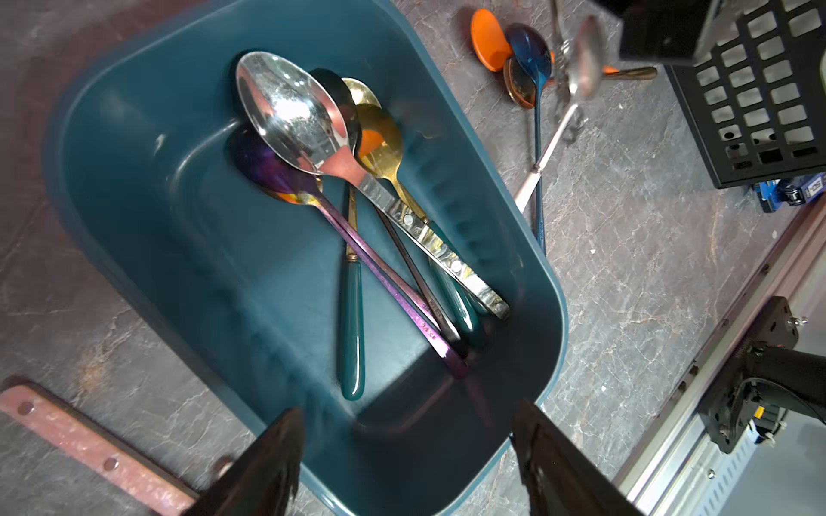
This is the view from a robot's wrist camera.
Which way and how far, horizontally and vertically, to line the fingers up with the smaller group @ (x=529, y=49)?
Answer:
9.7 centimeters right and 12.2 centimeters up.
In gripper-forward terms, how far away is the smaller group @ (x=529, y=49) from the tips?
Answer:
21.7 centimeters.
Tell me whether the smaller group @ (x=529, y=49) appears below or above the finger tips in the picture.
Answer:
Above.
